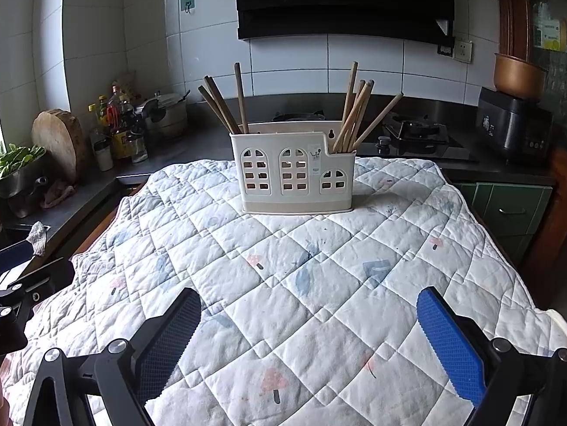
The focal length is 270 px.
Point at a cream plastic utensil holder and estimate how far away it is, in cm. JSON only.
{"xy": [286, 167], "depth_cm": 41.4}
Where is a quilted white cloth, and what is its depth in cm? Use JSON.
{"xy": [308, 373], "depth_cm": 22.6}
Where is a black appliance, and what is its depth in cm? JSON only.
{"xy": [516, 127], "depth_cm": 66.4}
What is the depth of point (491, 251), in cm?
35.0
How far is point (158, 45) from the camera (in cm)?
94.0
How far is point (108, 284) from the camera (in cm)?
31.4
